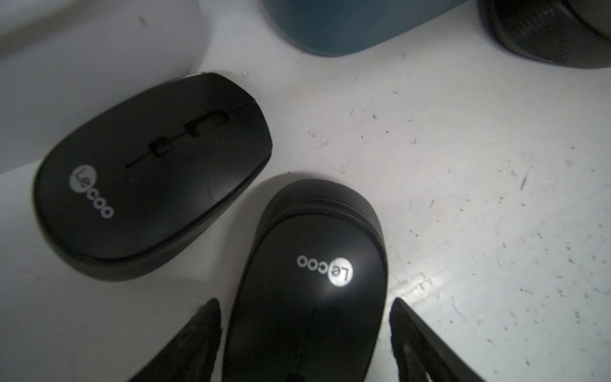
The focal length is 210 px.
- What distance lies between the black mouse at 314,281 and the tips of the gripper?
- 2.7 centimeters
